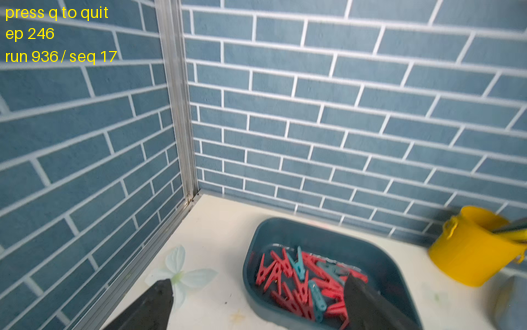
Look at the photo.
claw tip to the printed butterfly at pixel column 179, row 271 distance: 29.8 cm.
